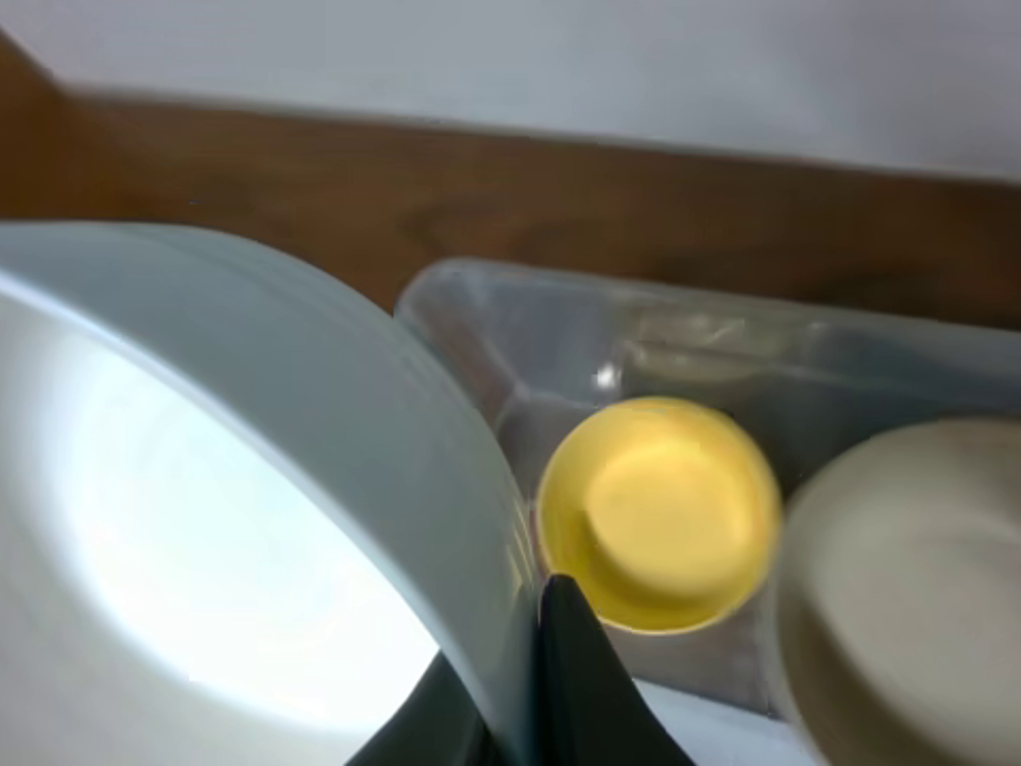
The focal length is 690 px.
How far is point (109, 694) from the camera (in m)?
0.13
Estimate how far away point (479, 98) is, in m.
0.52
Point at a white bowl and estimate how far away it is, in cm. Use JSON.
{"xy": [128, 530], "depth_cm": 12.3}
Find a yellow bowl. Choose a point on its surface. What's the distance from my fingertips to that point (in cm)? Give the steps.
Where the fingertips would meet: pixel (522, 633), depth ≈ 9.5 cm
Yellow bowl: pixel (658, 511), depth ≈ 35.7 cm
Ahead = object depth - fingertip depth = 35.7 - 9.5 = 26.2 cm
Right of the fingertips ≈ 7.0 cm
Down from the fingertips ≈ 3.3 cm
Straight-line distance = √(ahead² + right² + down²) = √(26.2² + 7.0² + 3.3²) = 27.3 cm
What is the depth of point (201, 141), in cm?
63.7
